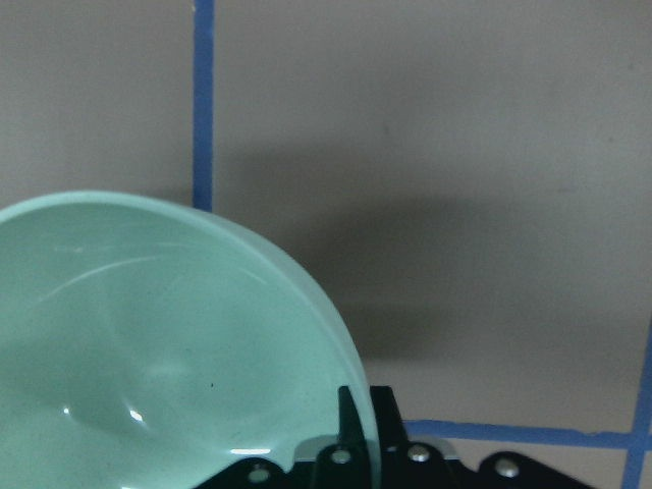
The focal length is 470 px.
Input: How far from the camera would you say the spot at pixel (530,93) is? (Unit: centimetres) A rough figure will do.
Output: About 23 cm.
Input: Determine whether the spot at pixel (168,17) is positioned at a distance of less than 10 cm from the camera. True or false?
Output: False.
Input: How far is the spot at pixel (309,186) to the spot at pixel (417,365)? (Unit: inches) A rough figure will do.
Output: About 4 in.
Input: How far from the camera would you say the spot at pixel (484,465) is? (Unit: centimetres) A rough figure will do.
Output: About 11 cm.
